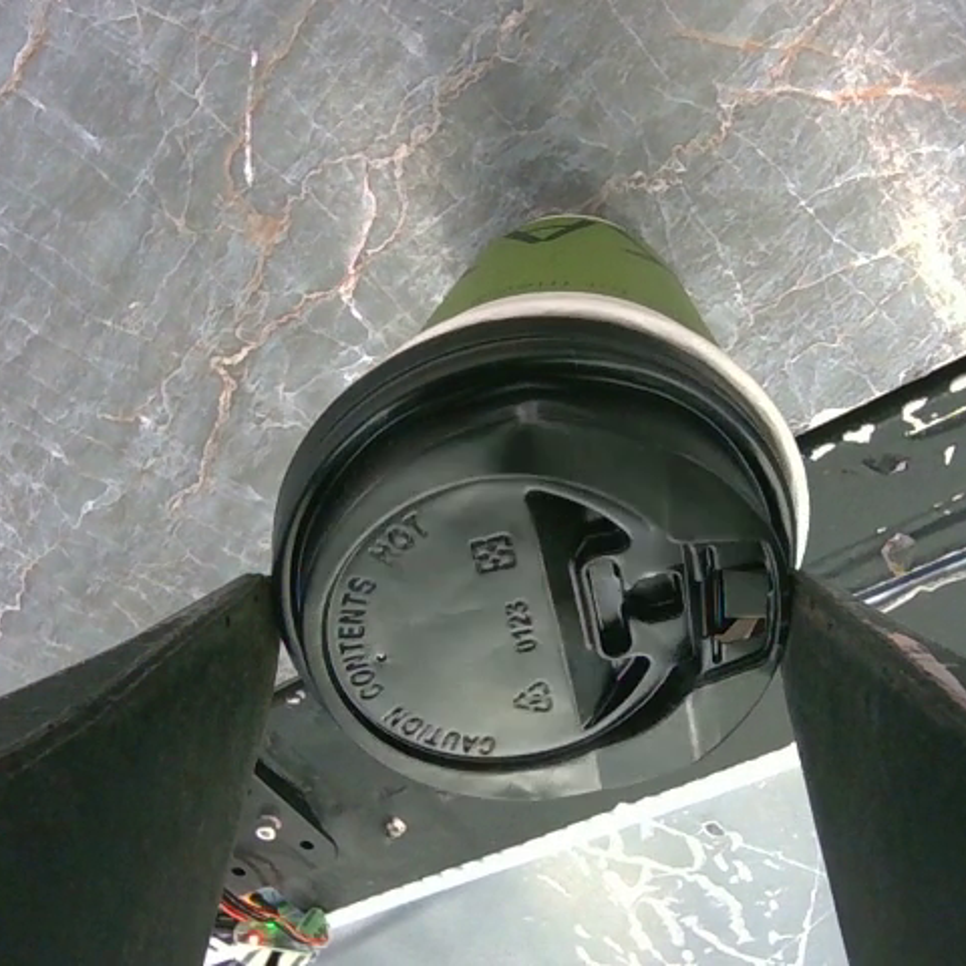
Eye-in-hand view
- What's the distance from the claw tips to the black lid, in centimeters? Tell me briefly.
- The separation between the fingertips and the black lid measures 2.8 cm.
